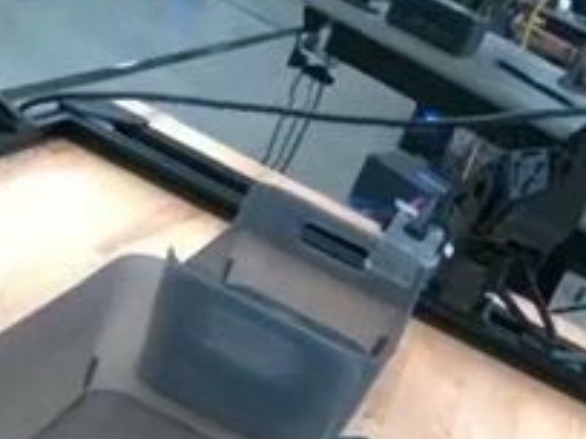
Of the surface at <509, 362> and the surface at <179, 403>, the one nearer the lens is the surface at <179, 403>.
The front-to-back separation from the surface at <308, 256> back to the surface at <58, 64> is 2.76 m.
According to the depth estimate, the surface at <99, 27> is 3.99 m from the camera.
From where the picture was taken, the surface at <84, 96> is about 0.88 m away.
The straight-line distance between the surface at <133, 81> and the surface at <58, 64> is 0.26 m.
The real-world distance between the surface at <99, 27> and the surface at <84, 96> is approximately 3.23 m.
